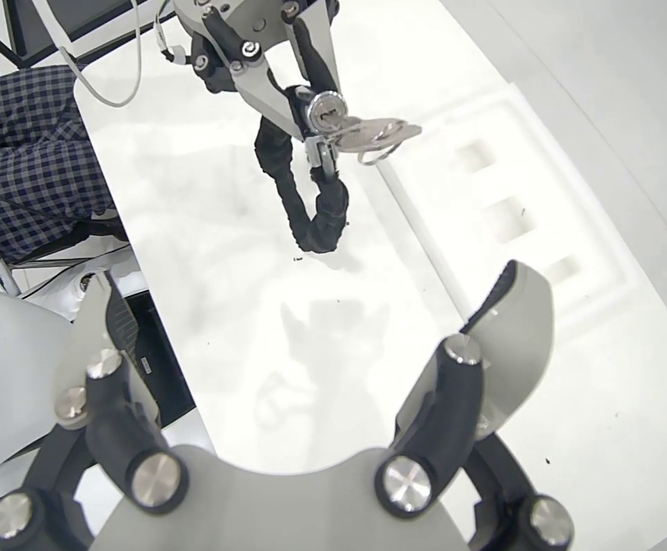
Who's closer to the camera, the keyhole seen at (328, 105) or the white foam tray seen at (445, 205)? keyhole
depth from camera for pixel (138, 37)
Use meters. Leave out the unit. 0.483
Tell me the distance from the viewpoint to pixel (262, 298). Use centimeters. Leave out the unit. 45.2
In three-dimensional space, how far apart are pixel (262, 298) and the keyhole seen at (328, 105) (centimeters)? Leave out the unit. 33.7
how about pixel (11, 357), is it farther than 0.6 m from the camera no
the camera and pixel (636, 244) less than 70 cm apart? no
